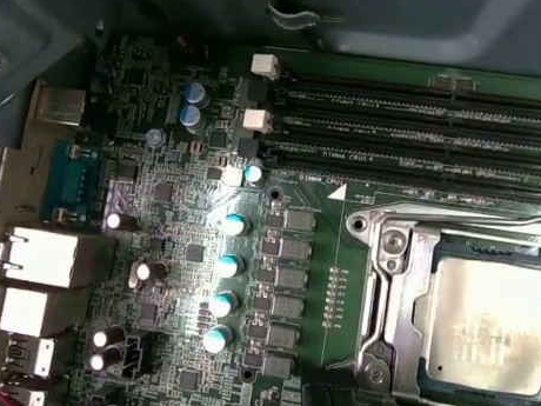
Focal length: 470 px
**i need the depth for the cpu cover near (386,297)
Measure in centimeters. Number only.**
16.1

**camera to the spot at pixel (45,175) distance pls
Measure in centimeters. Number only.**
17.1

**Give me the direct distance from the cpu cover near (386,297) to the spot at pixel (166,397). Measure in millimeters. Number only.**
88

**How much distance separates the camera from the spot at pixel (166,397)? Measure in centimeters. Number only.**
17.4

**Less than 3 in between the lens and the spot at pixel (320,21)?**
No.

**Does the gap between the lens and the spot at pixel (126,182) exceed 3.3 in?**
Yes.

